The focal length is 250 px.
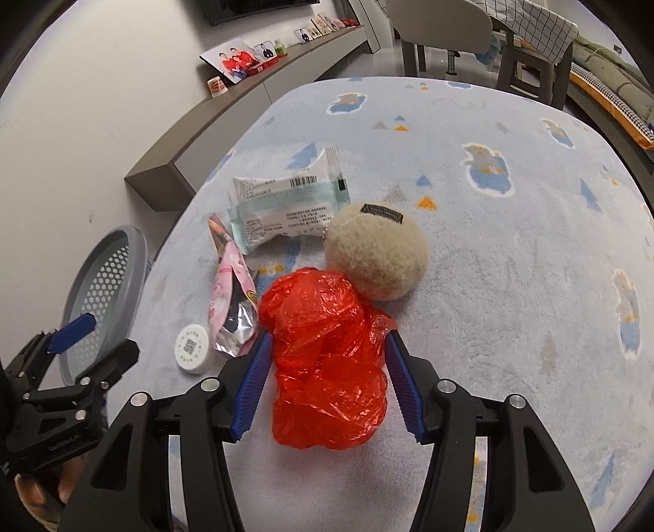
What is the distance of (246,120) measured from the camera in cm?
73.7

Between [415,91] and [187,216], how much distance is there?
39.7 cm

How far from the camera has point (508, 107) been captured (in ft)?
0.850

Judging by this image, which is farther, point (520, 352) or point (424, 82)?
point (424, 82)

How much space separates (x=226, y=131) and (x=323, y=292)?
2.661ft

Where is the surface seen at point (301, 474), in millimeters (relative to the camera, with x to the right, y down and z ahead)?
(-17, 123, 123)

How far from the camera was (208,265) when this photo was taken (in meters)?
0.218

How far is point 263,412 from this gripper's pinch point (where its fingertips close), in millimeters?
71

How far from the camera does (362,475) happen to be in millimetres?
116

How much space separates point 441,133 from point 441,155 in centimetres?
5.1

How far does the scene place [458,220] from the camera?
0.183m

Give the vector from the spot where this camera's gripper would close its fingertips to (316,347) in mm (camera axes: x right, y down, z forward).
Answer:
(-6, -7, -21)

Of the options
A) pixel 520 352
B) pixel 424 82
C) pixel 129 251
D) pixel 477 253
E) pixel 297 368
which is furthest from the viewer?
pixel 424 82

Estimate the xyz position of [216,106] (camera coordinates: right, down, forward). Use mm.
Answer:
(-393, -609, 664)

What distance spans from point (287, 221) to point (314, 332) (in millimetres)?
103

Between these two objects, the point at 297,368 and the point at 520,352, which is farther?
the point at 520,352

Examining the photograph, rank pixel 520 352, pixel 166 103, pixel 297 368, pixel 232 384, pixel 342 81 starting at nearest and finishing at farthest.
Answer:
1. pixel 232 384
2. pixel 297 368
3. pixel 520 352
4. pixel 342 81
5. pixel 166 103

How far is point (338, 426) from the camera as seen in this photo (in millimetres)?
66

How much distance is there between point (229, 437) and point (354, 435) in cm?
3.7

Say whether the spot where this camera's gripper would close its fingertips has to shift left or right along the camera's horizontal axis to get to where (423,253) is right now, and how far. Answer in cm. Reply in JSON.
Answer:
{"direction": "right", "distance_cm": 5.1}

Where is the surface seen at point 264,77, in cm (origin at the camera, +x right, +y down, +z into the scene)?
(-25.7, -80.8, 74.1)

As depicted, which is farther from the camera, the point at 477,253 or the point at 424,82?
the point at 424,82

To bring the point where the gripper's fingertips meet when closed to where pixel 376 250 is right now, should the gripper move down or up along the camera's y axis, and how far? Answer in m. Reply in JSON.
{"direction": "up", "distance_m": 0.051}

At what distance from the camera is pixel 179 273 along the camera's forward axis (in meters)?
0.224

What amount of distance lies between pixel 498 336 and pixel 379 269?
9.9 cm

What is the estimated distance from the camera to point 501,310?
143 mm

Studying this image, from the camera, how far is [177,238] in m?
0.251
